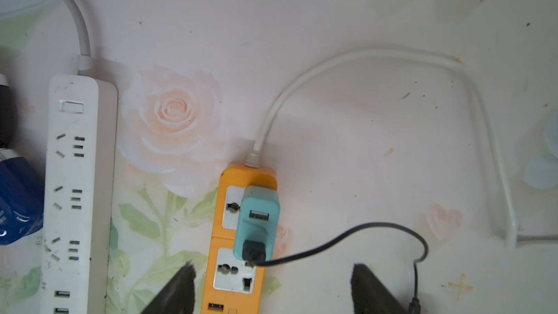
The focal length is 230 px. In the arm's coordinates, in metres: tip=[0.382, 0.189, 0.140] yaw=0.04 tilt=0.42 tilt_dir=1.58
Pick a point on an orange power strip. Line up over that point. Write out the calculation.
Orange power strip: at (215, 242)
Where the gripper would land: (273, 222)
Offset right in the image ≈ -0.048 m
Offset up in the image ≈ -0.032 m
Image right, in the arm's axes = (cos(yaw), sin(yaw)) = (cos(0.04), sin(0.04)) = (0.999, 0.040)
Image up, in the arm's axes = (-sin(yaw), cos(yaw)) = (-0.040, 0.999)
Move = offset right · image right + offset up · image up = -0.048 · (0.999, 0.040) + (-0.032) · (-0.040, 0.999) = (-0.047, -0.034) m
New position = tip + move = (0.382, 0.189) + (-0.047, -0.034) = (0.335, 0.155) m
Distance to move = √((-0.047)² + (-0.034)²) = 0.058 m
Lined up before the move (within 0.02 m)? 0.058 ≥ 0.02, so no
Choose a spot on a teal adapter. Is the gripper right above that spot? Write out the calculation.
Teal adapter: at (257, 220)
Where the gripper would land: (273, 222)
Offset right in the image ≈ -0.010 m
Offset up in the image ≈ 0.001 m
Image right, in the arm's axes = (cos(yaw), sin(yaw)) = (cos(0.04), sin(0.04)) = (0.999, 0.040)
Image up, in the arm's axes = (-sin(yaw), cos(yaw)) = (-0.040, 0.999)
Move = offset right · image right + offset up · image up = -0.010 · (0.999, 0.040) + 0.001 · (-0.040, 0.999) = (-0.010, 0.001) m
New position = tip + move = (0.382, 0.189) + (-0.010, 0.001) = (0.372, 0.190) m
Distance to move = √((-0.010)² + 0.001²) = 0.010 m
Lined up (within 0.02 m)? 0.010 < 0.02, so yes
